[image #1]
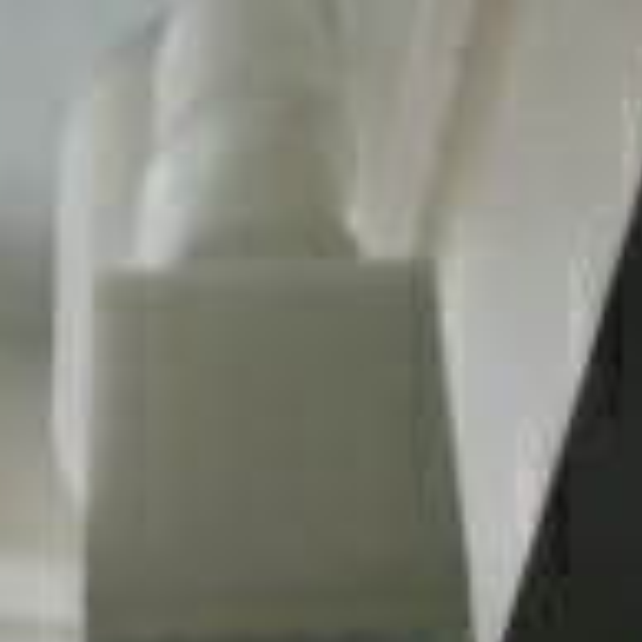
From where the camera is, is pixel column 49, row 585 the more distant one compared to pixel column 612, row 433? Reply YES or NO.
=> NO
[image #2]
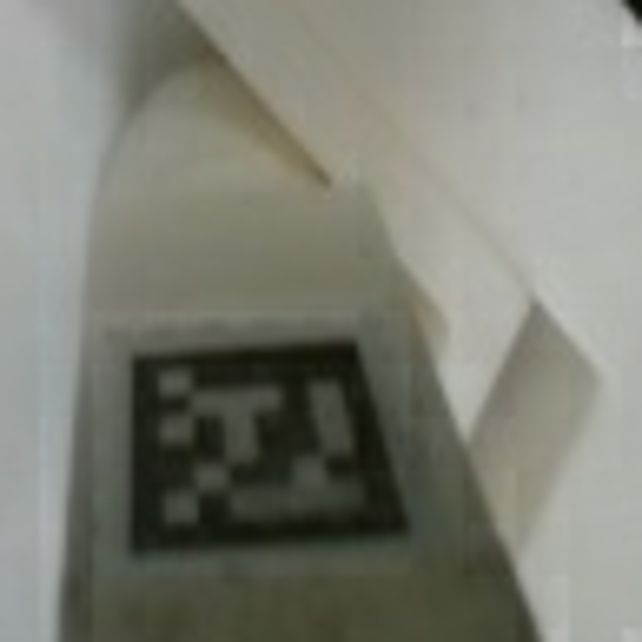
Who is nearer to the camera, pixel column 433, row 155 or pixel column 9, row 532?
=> pixel column 433, row 155
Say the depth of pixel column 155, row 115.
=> 13.6 cm
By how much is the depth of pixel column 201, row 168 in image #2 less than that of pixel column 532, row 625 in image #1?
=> 9.3 cm
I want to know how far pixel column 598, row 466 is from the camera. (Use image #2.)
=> 13.1 cm
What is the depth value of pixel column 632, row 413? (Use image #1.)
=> 20.0 cm
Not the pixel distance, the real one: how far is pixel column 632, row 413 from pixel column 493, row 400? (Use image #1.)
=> 6.0 cm
